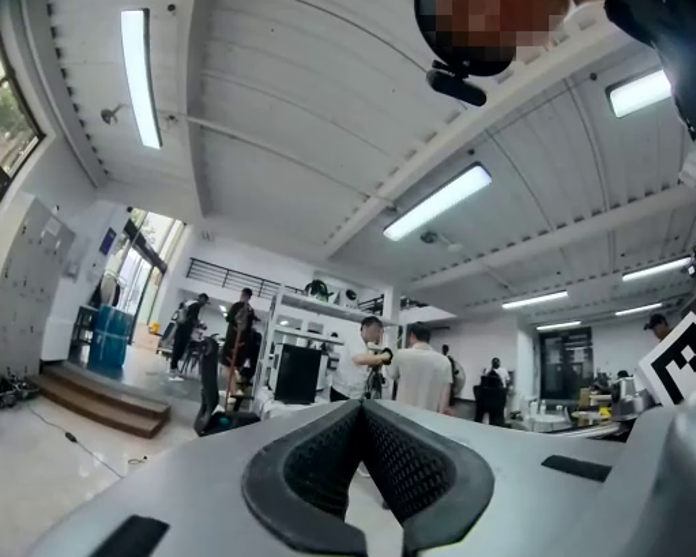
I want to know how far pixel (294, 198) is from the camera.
2.33 m
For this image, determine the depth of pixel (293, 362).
1.53 m
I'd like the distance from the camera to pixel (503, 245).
2.41 m
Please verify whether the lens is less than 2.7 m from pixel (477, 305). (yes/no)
No
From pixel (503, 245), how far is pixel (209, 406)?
3.71 m
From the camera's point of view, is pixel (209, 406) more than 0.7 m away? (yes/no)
Yes
